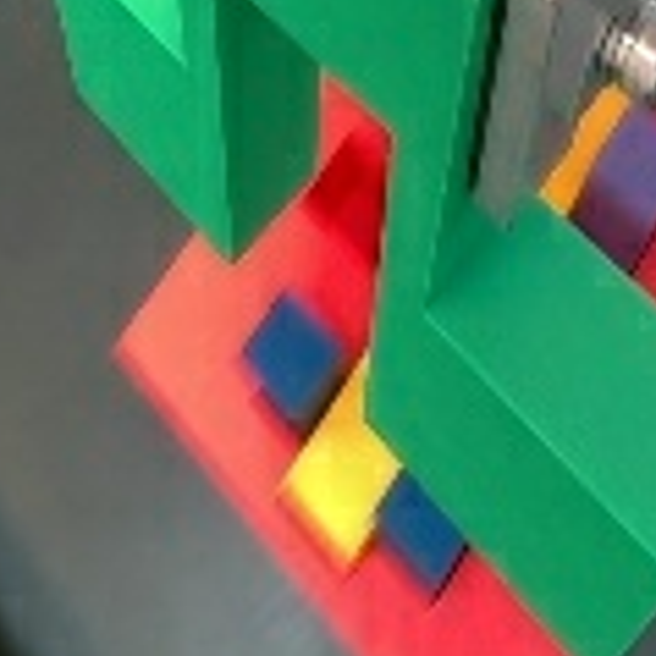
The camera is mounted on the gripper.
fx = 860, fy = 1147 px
straight-line distance the surface at (46, 592) to the surface at (46, 57) - 23.0 centimetres
sensor-to-surface at (300, 113) distance - 19.0 centimetres
range to the surface at (520, 294) - 15.1 centimetres
distance camera to the surface at (85, 542) - 44.6 centimetres
larger camera distance the surface at (554, 548) or the surface at (46, 57) - the surface at (46, 57)
